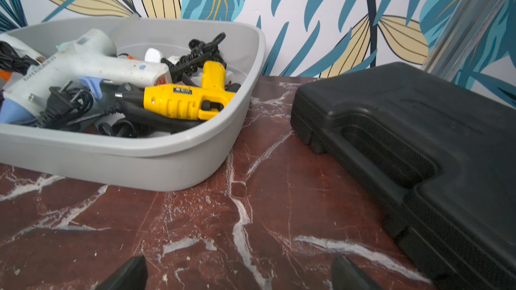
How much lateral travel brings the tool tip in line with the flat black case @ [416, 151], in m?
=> Right by 0.158 m.
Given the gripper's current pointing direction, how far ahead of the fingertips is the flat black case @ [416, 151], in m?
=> Approximately 0.096 m.
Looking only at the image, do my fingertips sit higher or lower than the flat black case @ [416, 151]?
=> Lower.
